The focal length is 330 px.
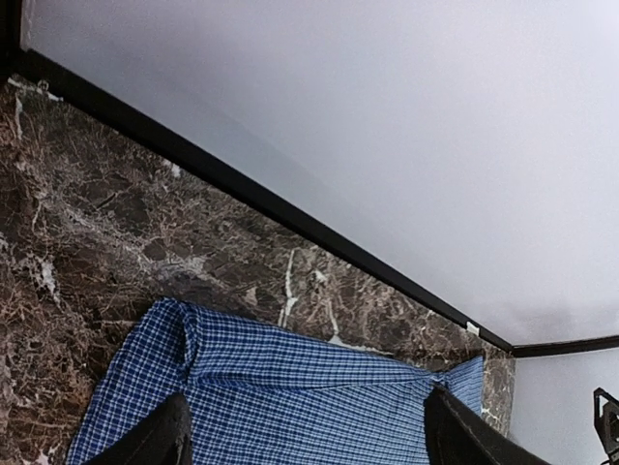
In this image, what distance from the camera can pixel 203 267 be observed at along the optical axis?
0.240m

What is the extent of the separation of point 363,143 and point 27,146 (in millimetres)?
240

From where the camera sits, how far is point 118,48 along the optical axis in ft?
0.594

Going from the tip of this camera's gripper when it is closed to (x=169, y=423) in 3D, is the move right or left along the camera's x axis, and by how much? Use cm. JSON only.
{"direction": "left", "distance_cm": 3.8}

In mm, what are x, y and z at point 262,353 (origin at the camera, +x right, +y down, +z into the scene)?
(-29, 89, 236)

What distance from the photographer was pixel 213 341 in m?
0.204

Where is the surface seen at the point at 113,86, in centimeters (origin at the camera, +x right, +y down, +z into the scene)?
(-14.6, -11.4, 21.3)

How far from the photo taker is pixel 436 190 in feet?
0.872

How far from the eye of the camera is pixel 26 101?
166 millimetres

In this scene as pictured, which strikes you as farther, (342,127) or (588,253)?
(588,253)

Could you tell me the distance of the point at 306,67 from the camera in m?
0.184

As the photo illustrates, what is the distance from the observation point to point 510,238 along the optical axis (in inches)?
12.12

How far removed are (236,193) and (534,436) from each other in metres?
0.989

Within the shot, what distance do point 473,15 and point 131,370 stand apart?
11.21 inches

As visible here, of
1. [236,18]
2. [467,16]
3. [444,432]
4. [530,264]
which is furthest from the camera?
[530,264]

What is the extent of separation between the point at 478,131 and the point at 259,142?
0.164 meters

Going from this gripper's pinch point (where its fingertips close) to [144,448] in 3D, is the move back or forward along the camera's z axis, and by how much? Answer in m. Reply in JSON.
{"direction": "back", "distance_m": 0.032}

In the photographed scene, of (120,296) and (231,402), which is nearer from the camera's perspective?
(120,296)

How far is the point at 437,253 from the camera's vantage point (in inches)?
14.47

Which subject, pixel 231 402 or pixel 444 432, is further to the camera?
pixel 231 402

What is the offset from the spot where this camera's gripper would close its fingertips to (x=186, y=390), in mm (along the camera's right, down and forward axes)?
(-83, 56, 113)

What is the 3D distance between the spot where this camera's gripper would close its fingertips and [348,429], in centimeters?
25.1

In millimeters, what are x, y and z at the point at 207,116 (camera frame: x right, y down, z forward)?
(-71, -89, 235)

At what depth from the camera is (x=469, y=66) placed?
0.513 feet

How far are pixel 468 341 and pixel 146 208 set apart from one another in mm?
556

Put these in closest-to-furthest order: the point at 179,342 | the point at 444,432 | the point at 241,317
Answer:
the point at 444,432 → the point at 179,342 → the point at 241,317

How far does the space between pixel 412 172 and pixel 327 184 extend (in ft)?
0.249
